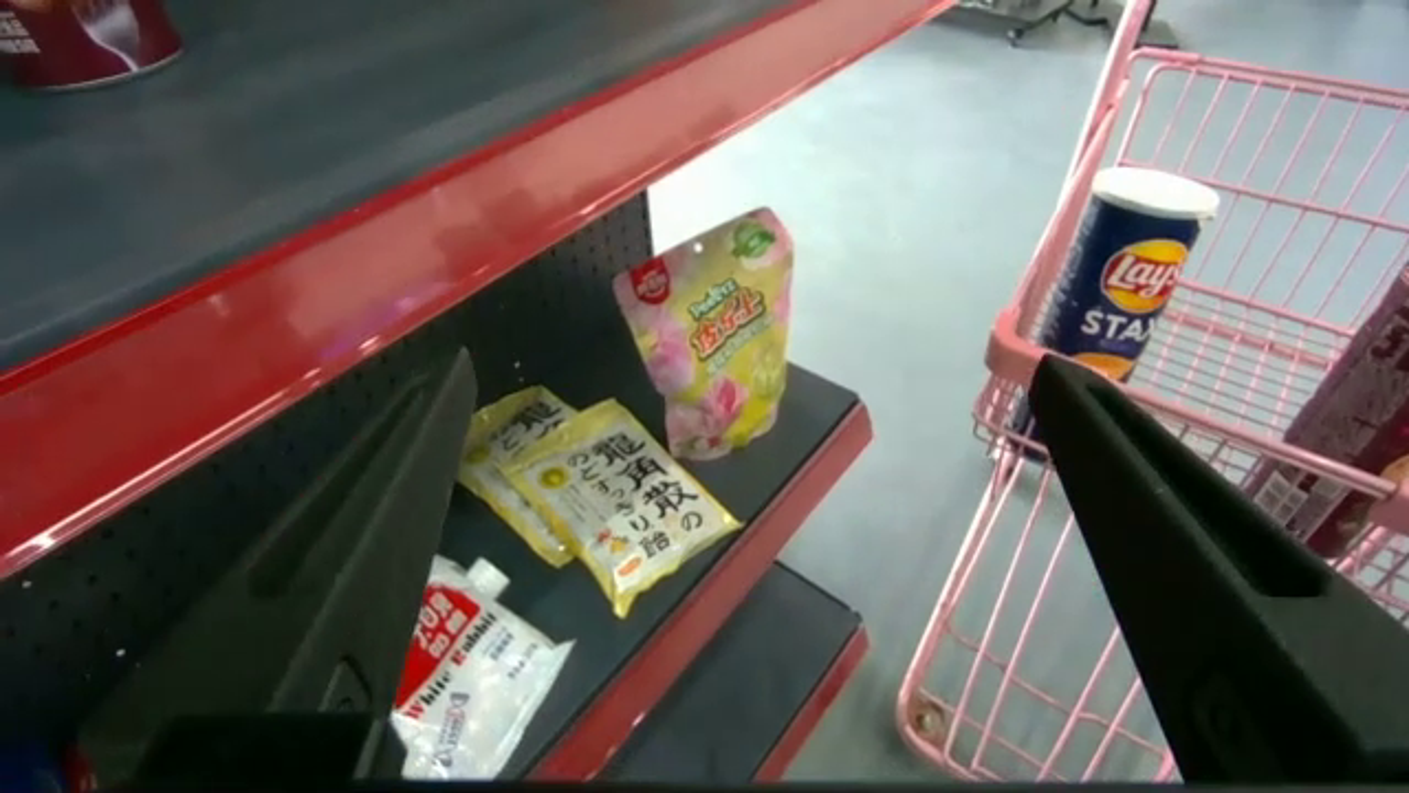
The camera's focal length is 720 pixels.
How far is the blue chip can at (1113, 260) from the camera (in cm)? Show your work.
True span ≈ 6.3 cm
Edges: (1076, 243), (1171, 288)
Span in pixels = √((1171 − 1076)² + (288 − 243)²) = 105 px
Distance from the camera = focal length × true span ÷ span in pixels = 720 × 6.3 ÷ 105 = 43.2 cm
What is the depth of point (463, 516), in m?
0.65
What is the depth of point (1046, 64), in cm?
271.9
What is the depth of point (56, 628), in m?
0.49
